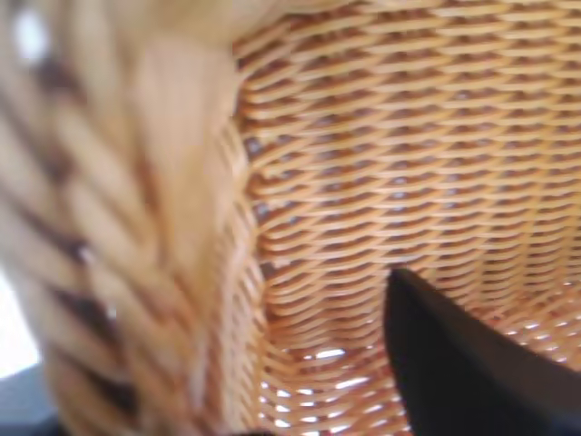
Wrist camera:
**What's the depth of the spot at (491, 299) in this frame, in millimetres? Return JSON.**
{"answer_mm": 190}

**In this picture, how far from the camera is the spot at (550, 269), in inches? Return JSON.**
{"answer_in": 7.6}

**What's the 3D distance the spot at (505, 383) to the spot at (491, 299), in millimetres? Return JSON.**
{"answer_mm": 133}

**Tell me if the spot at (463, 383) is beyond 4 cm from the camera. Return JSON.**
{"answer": true}

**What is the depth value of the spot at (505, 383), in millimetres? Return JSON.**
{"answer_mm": 67}

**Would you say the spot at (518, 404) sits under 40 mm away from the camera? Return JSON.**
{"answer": false}

